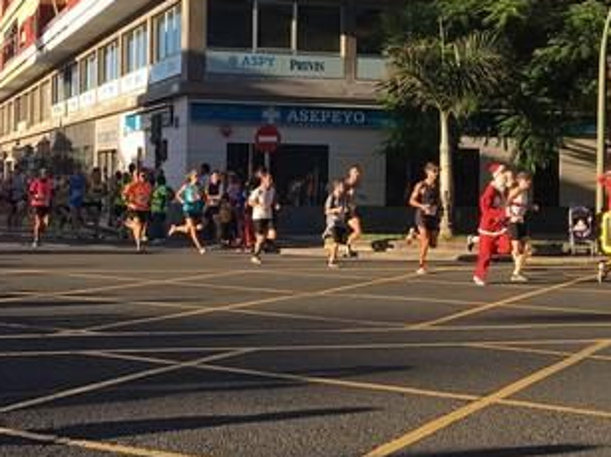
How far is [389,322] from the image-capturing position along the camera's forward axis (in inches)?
465

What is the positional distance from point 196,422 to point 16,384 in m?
1.77

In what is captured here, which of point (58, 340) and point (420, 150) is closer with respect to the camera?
point (58, 340)

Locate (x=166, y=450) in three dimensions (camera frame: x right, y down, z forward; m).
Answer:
(-0.77, 1.23, 6.25)

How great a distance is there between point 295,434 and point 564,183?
88.5 ft

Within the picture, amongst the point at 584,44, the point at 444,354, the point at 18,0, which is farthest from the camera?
the point at 18,0

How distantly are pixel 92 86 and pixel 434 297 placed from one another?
30.8 metres

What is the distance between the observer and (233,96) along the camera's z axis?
29.4 meters

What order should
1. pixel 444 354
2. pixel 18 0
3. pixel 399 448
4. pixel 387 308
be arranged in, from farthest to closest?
pixel 18 0, pixel 387 308, pixel 444 354, pixel 399 448

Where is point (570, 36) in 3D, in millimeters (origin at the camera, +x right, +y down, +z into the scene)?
(6355, -4615, 26667)

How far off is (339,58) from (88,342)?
21.3 meters

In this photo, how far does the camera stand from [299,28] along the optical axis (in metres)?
30.0

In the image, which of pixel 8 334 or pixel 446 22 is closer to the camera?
pixel 8 334

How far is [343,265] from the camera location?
65.1ft

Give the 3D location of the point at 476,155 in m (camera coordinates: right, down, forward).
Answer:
(4.83, -2.05, 31.43)

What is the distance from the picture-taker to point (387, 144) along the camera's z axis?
29.0 metres

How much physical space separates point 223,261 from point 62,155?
27.7 meters

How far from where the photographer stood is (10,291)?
14129 mm

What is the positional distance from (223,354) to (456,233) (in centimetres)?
2141

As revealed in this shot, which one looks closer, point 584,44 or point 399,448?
point 399,448

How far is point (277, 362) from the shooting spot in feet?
29.9

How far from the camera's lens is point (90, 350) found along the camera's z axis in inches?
377

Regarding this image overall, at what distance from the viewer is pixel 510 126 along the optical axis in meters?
27.6
